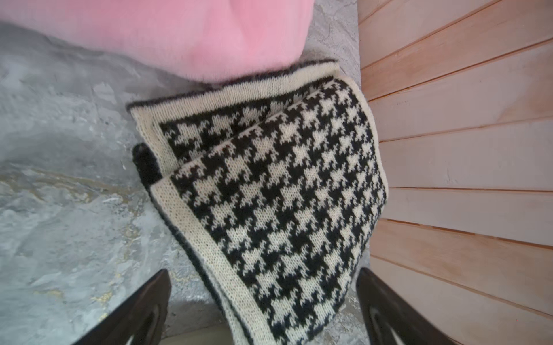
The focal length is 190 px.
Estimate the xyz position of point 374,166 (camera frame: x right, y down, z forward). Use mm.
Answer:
(125, -4, 222)

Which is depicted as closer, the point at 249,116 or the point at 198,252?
the point at 198,252

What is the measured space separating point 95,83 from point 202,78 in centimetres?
7.8

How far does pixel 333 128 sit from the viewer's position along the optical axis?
0.639 feet

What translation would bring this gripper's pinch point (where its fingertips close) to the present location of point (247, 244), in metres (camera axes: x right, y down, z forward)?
(-0.015, 0.005, 0.059)

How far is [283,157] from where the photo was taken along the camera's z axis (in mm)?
166

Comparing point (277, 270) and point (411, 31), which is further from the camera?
point (411, 31)

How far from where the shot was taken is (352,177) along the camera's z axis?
0.20m

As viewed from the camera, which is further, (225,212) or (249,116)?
(249,116)

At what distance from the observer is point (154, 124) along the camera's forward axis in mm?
143

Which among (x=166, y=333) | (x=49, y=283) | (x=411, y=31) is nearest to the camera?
(x=49, y=283)

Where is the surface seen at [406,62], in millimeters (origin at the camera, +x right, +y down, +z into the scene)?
(192, -137, 263)

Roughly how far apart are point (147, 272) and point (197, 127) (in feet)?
0.39

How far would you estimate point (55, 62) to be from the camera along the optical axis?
5.35 inches

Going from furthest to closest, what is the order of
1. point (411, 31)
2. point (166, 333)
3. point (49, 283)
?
1. point (411, 31)
2. point (166, 333)
3. point (49, 283)

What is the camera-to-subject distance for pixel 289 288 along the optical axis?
15.8 centimetres

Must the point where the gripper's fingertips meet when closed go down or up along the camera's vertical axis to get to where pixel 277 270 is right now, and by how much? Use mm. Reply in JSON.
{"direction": "down", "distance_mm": 26}

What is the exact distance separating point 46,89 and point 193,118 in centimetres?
9.7

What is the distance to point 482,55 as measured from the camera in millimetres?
204

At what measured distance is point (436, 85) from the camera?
0.24 metres

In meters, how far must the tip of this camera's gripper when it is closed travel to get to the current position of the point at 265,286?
0.07

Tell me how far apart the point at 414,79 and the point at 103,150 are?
0.35 metres

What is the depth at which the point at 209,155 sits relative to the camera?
0.489 ft

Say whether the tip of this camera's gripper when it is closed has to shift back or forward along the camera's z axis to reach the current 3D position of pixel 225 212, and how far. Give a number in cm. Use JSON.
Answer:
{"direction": "forward", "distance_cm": 5.6}

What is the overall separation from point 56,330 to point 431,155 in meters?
0.39

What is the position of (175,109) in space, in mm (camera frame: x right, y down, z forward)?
(-70, -44, 151)

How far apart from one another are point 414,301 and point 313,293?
0.713ft
